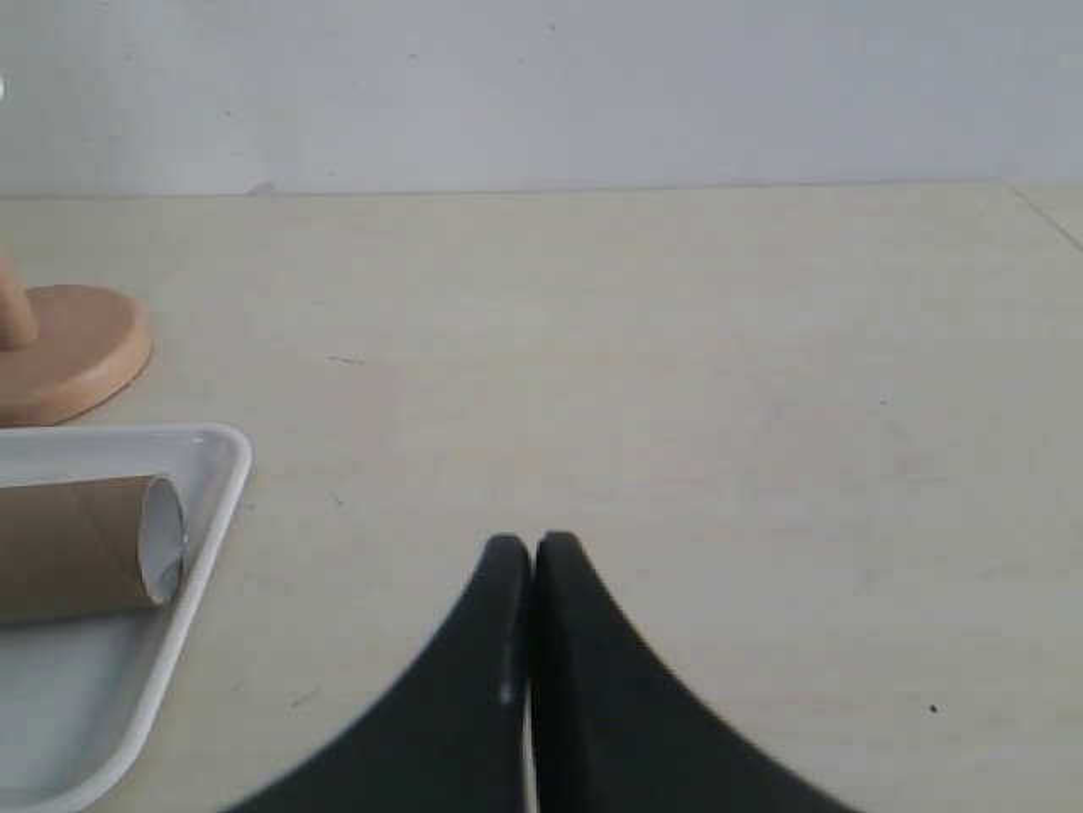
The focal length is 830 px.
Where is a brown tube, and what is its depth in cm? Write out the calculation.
Position in the image: (88, 549)
Edges: (84, 481), (95, 614)
Apparent span = √((95 − 84)² + (614 − 481)²) = 133 px
True span ≈ 5.0 cm
Depth = focal length × true span / apparent span = 830 × 5.0 / 133 = 31.2 cm
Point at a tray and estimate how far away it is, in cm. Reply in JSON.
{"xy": [85, 685], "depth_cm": 31.0}
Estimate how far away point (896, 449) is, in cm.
40.8
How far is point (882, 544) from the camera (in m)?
0.358
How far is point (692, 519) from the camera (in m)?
0.372
